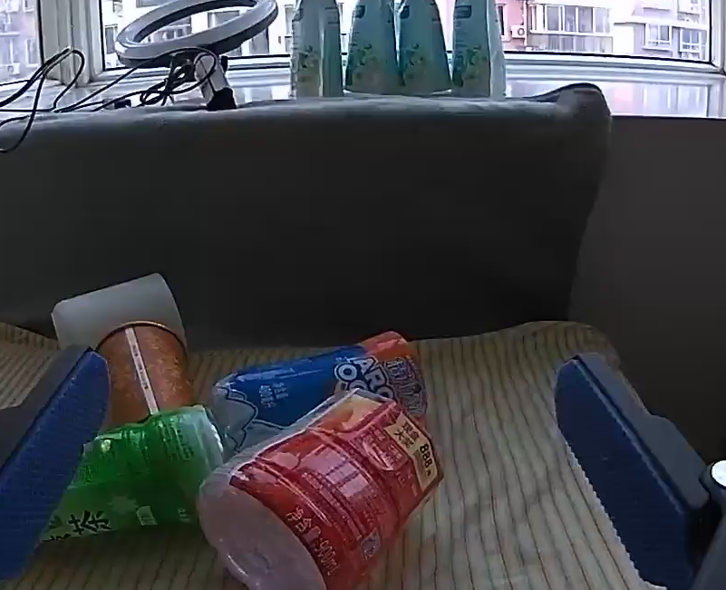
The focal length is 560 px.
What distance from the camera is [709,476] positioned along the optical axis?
2.81 inches

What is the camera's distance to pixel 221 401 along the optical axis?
1.040 feet

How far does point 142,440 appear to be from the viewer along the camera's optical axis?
0.276 meters

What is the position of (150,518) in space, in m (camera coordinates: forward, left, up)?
(0.271, 0.111, -0.126)

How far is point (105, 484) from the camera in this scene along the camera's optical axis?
259mm

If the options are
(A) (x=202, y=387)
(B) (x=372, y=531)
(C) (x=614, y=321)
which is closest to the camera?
(B) (x=372, y=531)

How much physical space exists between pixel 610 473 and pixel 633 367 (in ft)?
1.764

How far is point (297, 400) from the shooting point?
32.3 cm

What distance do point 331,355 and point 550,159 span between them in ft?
0.841

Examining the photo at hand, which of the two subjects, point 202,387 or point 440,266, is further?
point 440,266

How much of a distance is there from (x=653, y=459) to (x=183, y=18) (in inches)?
35.95

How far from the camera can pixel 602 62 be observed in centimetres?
114.8

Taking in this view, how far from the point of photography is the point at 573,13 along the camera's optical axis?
3.736ft

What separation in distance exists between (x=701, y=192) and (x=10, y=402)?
0.653 metres

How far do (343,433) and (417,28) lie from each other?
49.6 centimetres

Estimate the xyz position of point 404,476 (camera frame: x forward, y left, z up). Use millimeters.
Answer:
(256, -20, -87)

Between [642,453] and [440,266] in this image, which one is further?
[440,266]

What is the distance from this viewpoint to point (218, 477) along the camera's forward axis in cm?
23.2

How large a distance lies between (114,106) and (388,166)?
11.69 inches

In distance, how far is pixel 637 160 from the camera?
18.17 inches

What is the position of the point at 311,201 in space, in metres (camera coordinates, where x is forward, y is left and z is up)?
(0.470, 0.044, 0.079)

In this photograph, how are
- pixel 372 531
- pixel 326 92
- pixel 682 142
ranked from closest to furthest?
pixel 372 531
pixel 682 142
pixel 326 92

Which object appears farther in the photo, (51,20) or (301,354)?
(51,20)
